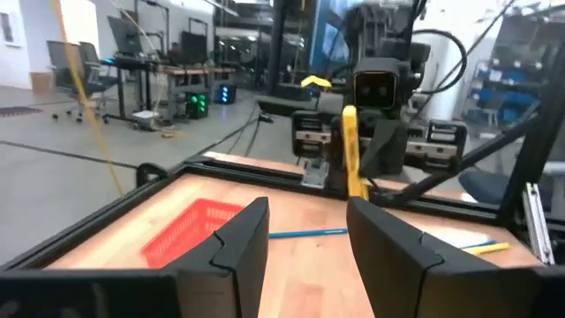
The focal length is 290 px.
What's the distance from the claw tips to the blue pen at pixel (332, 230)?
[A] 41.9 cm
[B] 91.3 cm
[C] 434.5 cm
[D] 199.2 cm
[A] 41.9 cm
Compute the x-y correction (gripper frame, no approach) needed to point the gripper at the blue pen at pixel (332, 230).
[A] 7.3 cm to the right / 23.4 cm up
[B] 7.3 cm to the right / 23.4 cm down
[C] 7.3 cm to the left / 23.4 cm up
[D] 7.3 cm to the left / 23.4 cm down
[B] 7.3 cm to the right / 23.4 cm down
